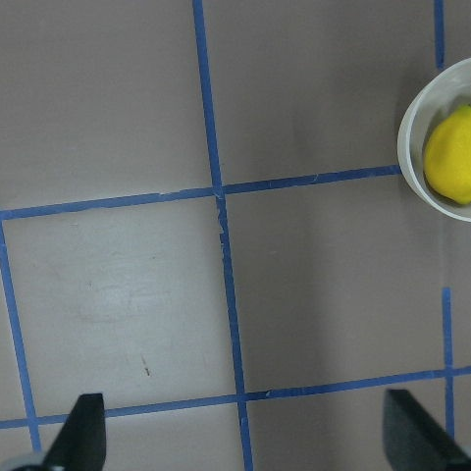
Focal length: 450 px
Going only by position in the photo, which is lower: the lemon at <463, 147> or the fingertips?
The fingertips are lower in the photo.
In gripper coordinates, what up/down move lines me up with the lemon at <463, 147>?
Go 11.1 cm up.
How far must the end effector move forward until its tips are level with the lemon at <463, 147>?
28.3 cm ahead.
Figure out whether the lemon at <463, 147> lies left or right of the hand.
My answer: right.
